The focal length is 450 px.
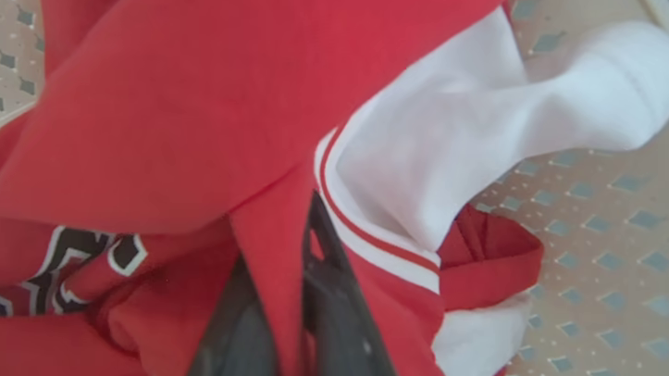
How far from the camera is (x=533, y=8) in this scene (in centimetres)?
14.1

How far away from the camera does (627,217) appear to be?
14.9 cm

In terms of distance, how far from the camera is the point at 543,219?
0.17 m

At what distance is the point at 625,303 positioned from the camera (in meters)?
0.14

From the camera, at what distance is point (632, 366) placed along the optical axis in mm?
138

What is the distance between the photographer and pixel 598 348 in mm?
147

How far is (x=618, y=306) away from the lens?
14.6cm

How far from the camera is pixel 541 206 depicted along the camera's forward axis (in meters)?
0.17

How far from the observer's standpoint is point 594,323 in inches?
5.90
